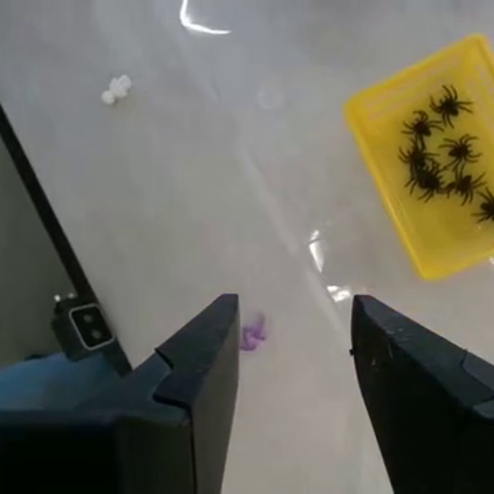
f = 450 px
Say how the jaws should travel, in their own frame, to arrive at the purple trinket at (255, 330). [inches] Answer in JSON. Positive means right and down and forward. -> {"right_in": -0.7, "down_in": 6.6, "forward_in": 10.6}
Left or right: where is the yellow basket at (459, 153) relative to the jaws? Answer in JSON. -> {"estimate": "right"}
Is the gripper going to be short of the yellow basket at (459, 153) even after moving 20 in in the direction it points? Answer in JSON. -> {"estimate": false}
